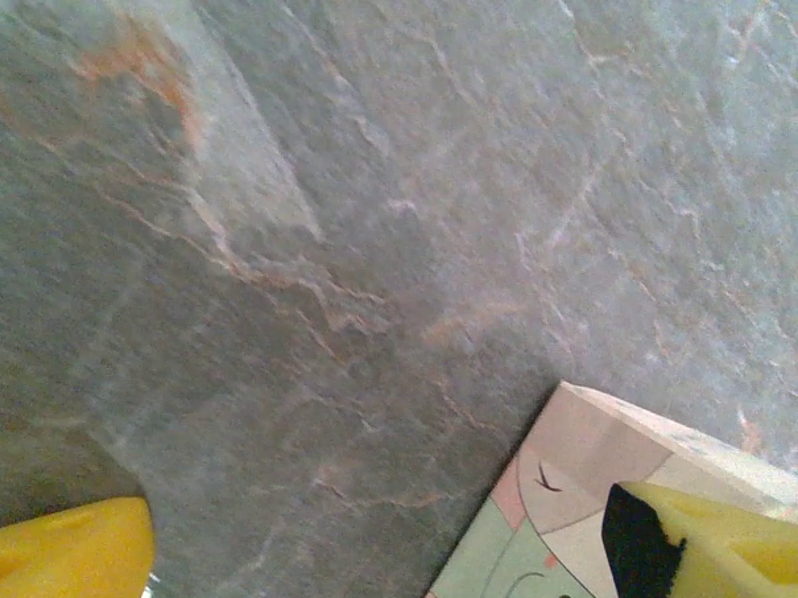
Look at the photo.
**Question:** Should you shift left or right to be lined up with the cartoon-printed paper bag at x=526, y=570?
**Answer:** Right.

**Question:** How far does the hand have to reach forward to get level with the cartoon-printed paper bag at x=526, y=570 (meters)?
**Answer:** 0.016 meters.

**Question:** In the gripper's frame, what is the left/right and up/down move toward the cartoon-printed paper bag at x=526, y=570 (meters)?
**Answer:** Right by 0.036 meters and down by 0.036 meters.

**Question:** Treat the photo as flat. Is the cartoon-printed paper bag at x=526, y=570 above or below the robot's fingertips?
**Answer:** Below.

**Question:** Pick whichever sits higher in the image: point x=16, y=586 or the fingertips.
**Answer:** The fingertips.

